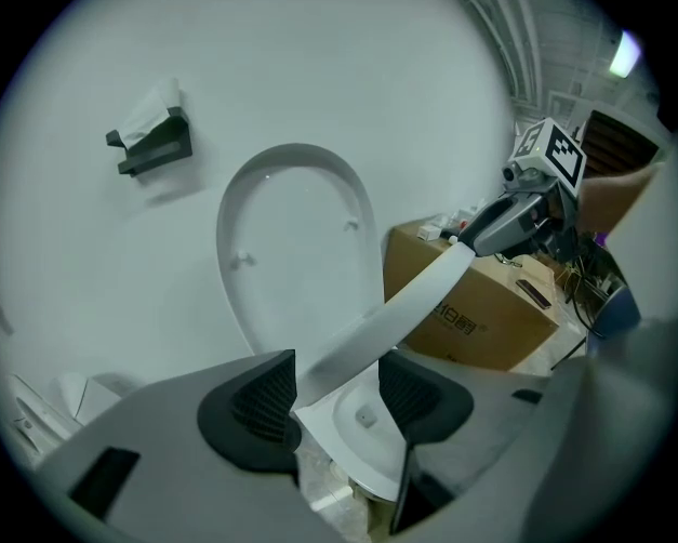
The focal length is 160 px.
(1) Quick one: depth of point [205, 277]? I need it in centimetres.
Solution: 42.5 centimetres
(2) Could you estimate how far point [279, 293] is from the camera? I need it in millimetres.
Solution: 337 millimetres
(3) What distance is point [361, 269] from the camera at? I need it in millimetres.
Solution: 470 millimetres
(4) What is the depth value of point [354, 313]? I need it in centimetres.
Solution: 52.0 centimetres
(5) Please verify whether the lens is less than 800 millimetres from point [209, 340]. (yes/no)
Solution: yes
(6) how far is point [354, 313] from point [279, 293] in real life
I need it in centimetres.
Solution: 26.9 centimetres
